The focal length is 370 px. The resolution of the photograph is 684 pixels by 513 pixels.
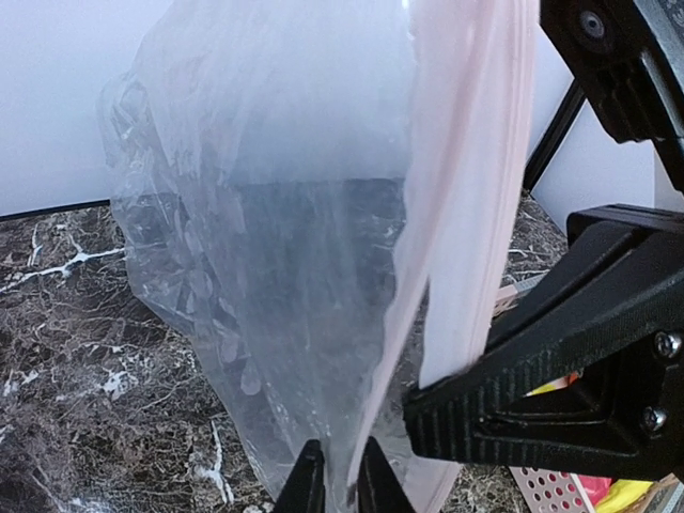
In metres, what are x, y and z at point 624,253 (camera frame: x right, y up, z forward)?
(0.076, 0.001, 0.075)

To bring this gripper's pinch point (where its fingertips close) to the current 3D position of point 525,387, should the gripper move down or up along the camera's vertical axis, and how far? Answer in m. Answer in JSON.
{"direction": "up", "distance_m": 0.026}

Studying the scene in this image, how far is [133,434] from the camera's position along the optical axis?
247 millimetres

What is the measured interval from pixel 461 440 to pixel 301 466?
37 millimetres

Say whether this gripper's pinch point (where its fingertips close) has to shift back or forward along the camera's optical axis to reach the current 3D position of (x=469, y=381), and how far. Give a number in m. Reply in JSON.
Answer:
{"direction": "back", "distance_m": 0.019}

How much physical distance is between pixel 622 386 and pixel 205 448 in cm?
28.4

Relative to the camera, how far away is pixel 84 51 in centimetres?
28.8

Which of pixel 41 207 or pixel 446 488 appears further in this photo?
pixel 41 207

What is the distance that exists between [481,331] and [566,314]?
0.020m

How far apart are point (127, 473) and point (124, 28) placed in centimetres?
42.2

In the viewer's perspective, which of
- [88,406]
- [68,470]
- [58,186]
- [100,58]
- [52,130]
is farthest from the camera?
[58,186]

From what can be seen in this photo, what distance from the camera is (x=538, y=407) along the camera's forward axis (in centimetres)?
8.4

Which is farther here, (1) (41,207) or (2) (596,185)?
(2) (596,185)

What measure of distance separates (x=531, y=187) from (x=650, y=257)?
29.43 inches

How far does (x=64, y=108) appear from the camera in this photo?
12.62 inches

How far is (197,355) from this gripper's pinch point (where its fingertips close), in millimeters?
253

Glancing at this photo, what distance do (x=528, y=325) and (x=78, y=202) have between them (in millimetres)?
528

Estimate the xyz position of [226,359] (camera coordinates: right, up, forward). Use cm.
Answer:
(-9.6, -9.1, 31.2)

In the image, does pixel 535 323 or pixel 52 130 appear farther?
pixel 52 130

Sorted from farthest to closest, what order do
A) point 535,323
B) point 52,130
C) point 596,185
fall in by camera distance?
point 596,185, point 52,130, point 535,323

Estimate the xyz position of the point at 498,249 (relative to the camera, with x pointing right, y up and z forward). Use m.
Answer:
(0.030, 0.002, 0.063)

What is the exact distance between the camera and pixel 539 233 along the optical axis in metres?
0.562

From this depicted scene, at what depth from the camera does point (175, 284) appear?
13.77 inches

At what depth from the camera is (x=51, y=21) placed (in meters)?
0.246

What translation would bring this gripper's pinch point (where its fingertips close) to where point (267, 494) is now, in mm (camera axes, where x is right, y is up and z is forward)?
(-54, -130, 150)

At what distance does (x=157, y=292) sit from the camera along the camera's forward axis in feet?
1.115

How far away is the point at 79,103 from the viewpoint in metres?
0.325
